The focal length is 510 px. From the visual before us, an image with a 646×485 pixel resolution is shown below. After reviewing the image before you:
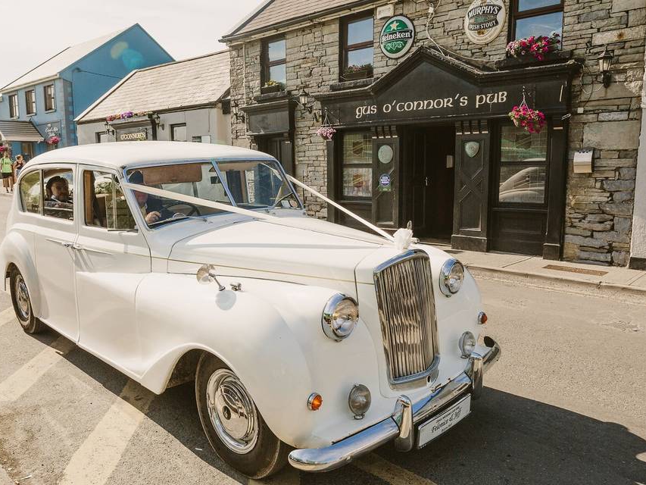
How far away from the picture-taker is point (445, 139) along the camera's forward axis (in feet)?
40.0

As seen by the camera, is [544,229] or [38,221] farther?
[544,229]

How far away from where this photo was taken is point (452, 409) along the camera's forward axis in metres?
3.04

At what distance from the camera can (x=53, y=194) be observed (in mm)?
4849

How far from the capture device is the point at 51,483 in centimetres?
299

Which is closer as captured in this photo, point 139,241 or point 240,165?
point 139,241

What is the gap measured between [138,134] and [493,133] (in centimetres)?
1533

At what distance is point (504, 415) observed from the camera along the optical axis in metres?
3.68

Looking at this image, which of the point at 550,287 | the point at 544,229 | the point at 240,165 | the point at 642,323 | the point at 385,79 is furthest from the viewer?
the point at 385,79

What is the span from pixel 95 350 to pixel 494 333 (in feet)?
12.7

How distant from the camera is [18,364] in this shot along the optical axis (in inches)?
188

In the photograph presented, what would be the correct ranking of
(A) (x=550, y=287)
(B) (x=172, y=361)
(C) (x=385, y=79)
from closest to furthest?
(B) (x=172, y=361), (A) (x=550, y=287), (C) (x=385, y=79)

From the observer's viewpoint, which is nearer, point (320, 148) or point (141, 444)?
point (141, 444)

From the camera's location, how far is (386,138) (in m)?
12.1

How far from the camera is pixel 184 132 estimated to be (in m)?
18.8

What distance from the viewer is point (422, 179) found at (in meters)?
12.4

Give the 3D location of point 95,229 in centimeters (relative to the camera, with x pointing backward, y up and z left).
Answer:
(-418, 11, 184)

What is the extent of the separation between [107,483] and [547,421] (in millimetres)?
2902

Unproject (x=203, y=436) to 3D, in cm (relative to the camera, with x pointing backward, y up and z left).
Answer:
(-346, -130, 80)

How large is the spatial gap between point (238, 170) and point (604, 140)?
7300 millimetres

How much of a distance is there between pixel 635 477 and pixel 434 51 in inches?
382

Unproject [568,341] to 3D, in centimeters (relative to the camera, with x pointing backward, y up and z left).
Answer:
(-527, -102, -253)

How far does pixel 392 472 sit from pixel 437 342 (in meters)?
0.82
